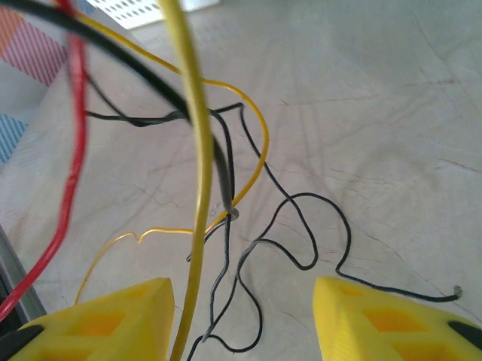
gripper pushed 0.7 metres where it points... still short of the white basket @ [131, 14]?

no

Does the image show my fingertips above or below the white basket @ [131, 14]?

below

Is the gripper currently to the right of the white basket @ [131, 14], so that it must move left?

yes

